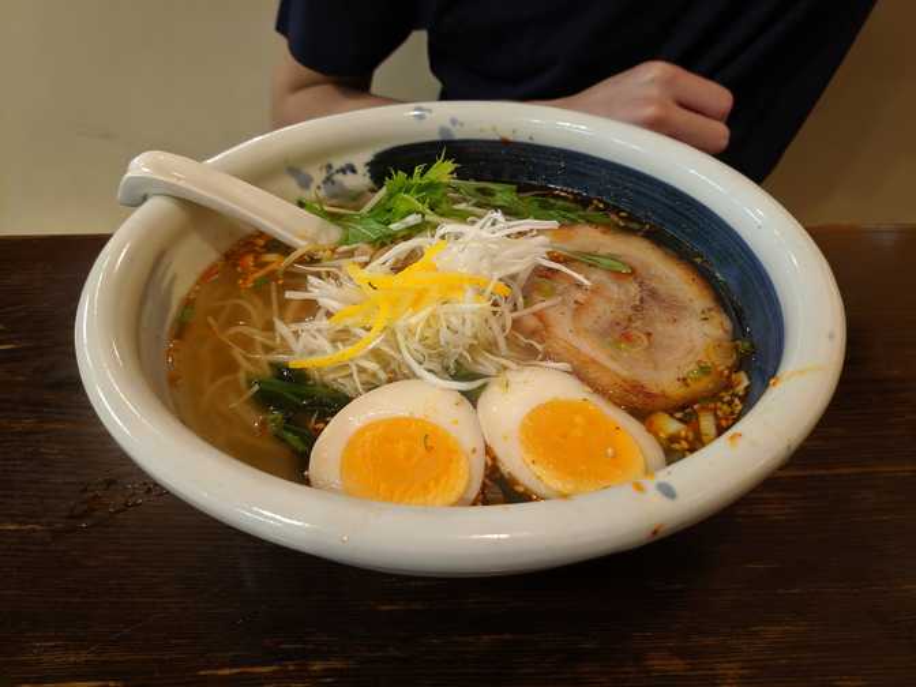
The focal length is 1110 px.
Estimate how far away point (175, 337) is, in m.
0.348
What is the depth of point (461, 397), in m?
0.338
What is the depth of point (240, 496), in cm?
26.8
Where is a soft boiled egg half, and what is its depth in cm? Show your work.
Position in the image: (562, 435)
Edge pixels: (477, 402), (659, 469)
Apparent span = sqrt((659 - 477)^2 + (469 - 402)^2) = 194 px
Physical span: about 5.7 cm
Depth = focal length * physical span / apparent span = 1110 * 5.7 / 194 = 32.6 cm
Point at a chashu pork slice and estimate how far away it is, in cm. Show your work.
Position in the image: (631, 323)
Edge pixels: (544, 269), (727, 378)
Apparent span = sqrt((727 - 544)^2 + (378 - 269)^2) = 213 px
Physical span: about 7.0 cm
Depth = focal length * physical span / apparent span = 1110 * 7.0 / 213 = 36.5 cm
